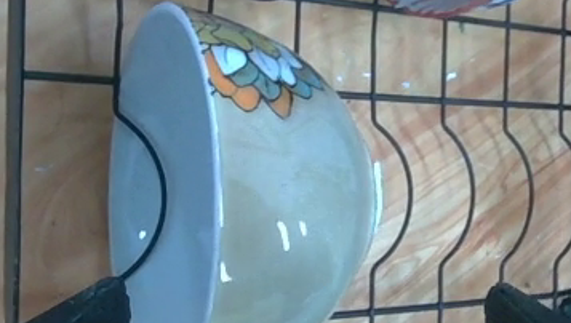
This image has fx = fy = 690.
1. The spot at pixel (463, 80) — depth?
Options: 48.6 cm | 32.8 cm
32.8 cm
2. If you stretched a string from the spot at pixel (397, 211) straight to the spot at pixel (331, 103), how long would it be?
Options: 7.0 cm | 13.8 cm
13.8 cm
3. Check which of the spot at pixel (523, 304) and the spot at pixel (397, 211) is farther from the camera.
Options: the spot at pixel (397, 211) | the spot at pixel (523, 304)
the spot at pixel (397, 211)
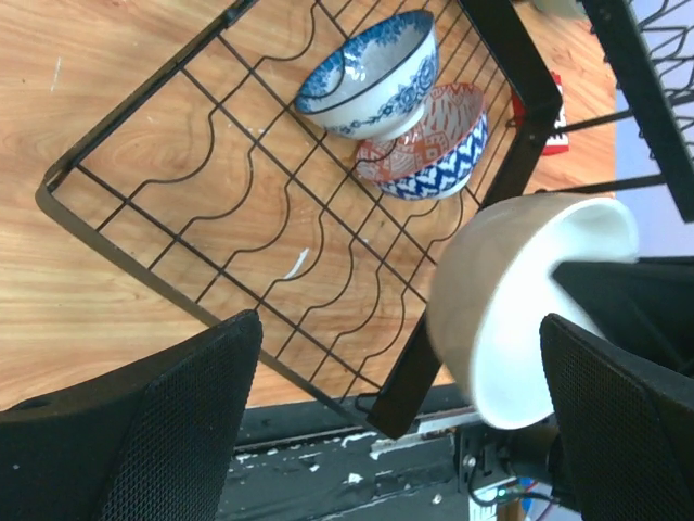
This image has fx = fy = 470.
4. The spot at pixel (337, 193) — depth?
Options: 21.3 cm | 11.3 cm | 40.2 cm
40.2 cm
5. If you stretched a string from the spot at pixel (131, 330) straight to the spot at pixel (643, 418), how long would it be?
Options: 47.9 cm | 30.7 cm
30.7 cm
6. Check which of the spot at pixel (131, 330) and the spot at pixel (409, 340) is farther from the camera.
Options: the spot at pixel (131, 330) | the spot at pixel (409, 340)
the spot at pixel (409, 340)
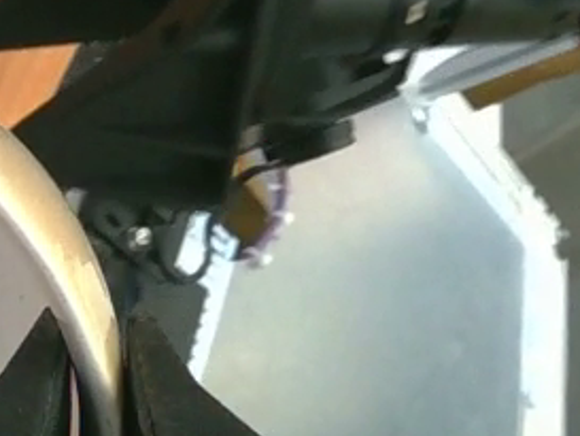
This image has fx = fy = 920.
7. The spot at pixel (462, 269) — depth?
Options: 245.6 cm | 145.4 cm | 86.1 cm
86.1 cm
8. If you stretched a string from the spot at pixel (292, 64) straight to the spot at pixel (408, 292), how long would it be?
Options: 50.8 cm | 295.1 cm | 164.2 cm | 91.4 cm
50.8 cm
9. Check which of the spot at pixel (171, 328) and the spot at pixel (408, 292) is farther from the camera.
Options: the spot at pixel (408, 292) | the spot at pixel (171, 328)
the spot at pixel (408, 292)
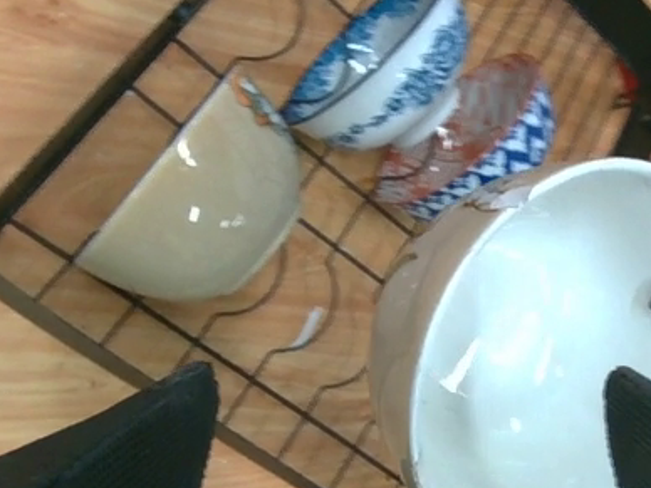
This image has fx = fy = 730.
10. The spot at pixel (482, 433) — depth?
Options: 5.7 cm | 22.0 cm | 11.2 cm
22.0 cm
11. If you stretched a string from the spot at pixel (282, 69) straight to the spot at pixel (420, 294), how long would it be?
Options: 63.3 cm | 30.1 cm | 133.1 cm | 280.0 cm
30.1 cm
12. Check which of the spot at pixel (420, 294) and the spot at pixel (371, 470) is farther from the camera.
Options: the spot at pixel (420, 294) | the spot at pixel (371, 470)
the spot at pixel (371, 470)
